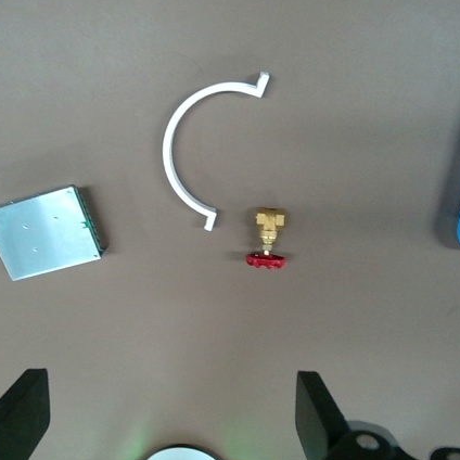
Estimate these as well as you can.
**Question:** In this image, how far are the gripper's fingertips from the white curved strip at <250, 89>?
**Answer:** approximately 15.3 inches

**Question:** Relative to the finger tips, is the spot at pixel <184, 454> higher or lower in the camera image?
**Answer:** lower

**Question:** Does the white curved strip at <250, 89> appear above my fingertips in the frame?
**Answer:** yes

